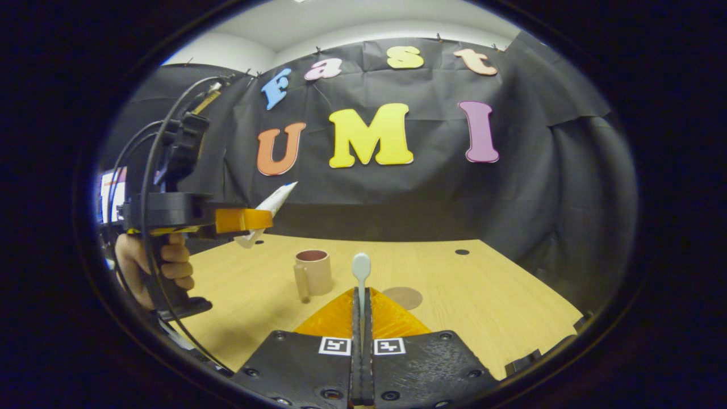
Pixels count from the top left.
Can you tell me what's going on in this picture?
A fisheye view shows a gripper holding a pale, thin-handled object over a wooden table with a mug and a round brown disc, while a hand on the left operates another gripper holding a white item in front of a dark curtain with colourful letters.
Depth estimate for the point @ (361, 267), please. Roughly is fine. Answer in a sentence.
Its depth is about 137 millimetres.
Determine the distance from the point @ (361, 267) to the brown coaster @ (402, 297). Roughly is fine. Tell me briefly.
Roughly 291 millimetres in a straight line.
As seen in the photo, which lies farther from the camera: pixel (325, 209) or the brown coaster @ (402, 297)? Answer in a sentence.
My answer is pixel (325, 209).
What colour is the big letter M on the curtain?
The big letter M is yellow.
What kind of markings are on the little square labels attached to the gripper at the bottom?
They have black-and-white blocky square patterns, like printed tracking markers.
